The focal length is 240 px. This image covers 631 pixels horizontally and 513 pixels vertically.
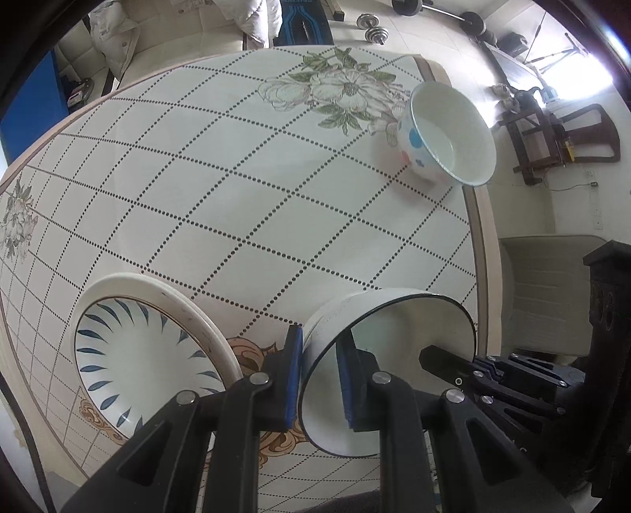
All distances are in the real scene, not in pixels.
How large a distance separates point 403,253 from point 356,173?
92mm

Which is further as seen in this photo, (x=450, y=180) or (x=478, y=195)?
(x=478, y=195)

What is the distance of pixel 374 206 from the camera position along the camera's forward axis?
0.22m

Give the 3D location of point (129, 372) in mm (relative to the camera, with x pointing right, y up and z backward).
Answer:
(-187, -104, -171)

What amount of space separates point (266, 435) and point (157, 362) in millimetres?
141

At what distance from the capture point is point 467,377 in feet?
0.33

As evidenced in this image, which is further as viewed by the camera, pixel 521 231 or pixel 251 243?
pixel 521 231

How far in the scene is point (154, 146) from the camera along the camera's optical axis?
0.585 feet

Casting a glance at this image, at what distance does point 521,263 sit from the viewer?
0.58 meters

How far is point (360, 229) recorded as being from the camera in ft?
0.73

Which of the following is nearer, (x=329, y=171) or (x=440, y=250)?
(x=329, y=171)

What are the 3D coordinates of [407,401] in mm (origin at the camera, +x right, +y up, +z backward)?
(28, -41, -63)

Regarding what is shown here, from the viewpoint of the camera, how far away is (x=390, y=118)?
22.0 cm

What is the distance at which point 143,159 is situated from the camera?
0.18 metres

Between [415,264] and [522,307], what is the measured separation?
0.71 meters

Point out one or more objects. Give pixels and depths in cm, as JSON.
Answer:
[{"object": "desk", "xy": [237, 205], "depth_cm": 20.0}, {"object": "dark-rimmed bowl", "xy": [388, 355], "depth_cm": 15.1}]

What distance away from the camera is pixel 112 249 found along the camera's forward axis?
7.00 inches

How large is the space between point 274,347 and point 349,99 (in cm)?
26.5
